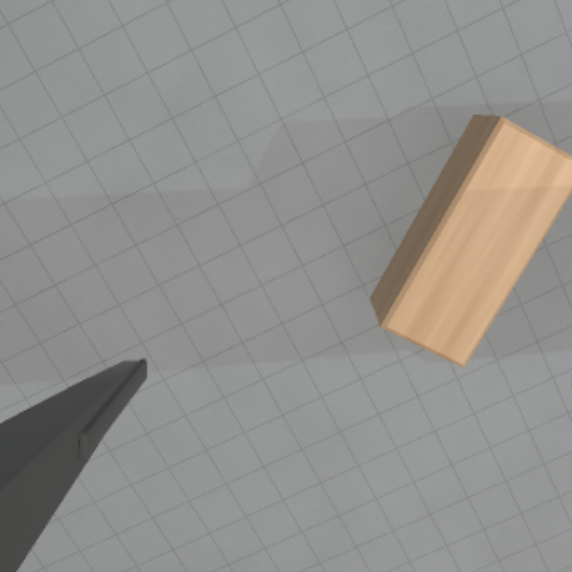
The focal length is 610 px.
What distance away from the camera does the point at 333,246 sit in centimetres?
20.2

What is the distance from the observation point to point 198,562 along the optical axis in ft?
0.783

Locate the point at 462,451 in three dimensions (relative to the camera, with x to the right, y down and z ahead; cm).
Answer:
(6.4, 5.9, 22.3)

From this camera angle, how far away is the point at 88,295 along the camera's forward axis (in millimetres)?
209

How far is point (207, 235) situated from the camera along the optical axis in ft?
0.664

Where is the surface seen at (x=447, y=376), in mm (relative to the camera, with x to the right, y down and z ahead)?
(57, 32, 214)

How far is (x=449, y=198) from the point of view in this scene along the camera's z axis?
0.171m

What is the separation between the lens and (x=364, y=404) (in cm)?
21.8

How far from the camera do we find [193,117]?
0.628 ft

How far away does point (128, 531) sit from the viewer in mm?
235
